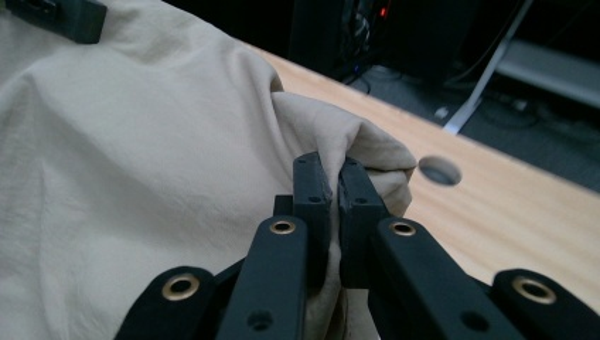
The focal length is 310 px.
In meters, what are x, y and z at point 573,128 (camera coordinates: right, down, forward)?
(1.497, -0.226, 1.666)

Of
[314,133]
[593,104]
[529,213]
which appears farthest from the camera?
[593,104]

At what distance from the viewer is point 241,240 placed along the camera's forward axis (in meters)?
0.12

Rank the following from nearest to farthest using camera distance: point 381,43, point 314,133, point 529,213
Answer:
point 314,133, point 529,213, point 381,43

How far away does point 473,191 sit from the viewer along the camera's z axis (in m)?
0.34

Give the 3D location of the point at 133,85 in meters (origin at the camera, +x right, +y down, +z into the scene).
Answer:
(-0.092, -0.047, 0.170)

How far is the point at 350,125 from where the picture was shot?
11.1cm

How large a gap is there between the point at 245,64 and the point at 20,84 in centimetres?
12.4

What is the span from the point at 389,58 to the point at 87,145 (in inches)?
73.46

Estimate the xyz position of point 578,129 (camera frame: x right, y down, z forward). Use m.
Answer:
(1.517, -0.218, 1.663)

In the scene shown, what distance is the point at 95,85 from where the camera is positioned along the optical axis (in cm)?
16.9

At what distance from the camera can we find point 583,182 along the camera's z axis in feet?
4.49

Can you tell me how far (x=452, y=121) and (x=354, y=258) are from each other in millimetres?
1700

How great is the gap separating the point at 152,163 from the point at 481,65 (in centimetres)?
196.0

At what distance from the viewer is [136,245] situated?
5.12 inches

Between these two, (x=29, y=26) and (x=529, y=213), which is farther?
(x=529, y=213)

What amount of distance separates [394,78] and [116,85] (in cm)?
189.6

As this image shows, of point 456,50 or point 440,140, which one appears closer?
point 440,140

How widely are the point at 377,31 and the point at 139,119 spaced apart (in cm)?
180.7

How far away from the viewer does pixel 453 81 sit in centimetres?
178.6

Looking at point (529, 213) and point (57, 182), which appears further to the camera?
point (529, 213)

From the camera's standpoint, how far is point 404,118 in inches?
16.82

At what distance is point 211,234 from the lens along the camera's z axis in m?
0.12
